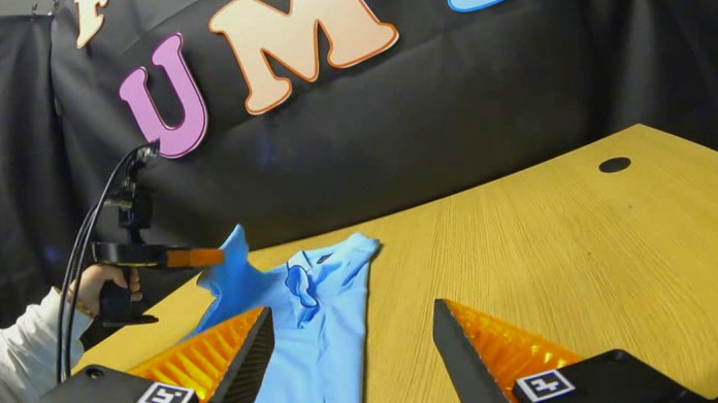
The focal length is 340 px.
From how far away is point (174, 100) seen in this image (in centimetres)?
67.2

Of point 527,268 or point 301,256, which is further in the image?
point 301,256

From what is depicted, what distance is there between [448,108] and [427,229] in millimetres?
257

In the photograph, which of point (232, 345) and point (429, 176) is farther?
point (429, 176)

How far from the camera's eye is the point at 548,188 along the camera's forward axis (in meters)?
0.486

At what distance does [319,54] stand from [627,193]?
608 mm

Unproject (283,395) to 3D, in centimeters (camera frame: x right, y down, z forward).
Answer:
(-7.3, 22.5, 27.5)

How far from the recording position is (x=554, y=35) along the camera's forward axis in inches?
18.73

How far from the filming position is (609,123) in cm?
52.2

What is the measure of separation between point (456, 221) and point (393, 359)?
303 mm

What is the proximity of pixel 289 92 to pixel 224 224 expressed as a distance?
0.403 meters

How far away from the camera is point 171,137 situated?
70.7 cm

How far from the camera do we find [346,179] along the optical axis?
686 mm

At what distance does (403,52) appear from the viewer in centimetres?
56.0

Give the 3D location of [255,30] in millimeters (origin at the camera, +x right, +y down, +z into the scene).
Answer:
(-222, -411, 597)

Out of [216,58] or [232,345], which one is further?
[216,58]

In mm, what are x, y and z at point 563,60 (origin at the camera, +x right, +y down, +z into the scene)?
(399, -292, 492)

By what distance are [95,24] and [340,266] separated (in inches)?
43.46

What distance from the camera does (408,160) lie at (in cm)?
64.2

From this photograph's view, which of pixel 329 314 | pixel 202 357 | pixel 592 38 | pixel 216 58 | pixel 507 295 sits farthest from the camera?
pixel 216 58

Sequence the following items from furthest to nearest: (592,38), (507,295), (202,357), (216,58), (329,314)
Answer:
(216,58)
(592,38)
(329,314)
(507,295)
(202,357)

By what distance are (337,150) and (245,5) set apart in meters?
0.434

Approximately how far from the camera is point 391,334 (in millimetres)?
328
